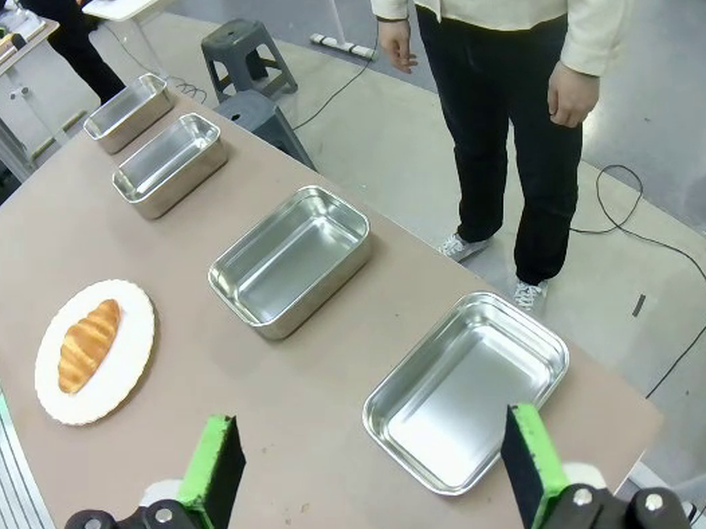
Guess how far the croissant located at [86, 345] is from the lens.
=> Roughly 57.4 cm from the viewpoint.
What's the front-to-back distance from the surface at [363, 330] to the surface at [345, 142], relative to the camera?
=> 157.2 cm more distance.
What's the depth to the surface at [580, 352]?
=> 46.5 cm from the camera.
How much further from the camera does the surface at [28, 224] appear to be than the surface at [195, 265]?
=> About 18.2 cm further away.
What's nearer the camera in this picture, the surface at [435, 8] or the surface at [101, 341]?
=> The nearer one is the surface at [101, 341].
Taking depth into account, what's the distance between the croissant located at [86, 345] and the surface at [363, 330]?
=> Looks like 36.9 cm.
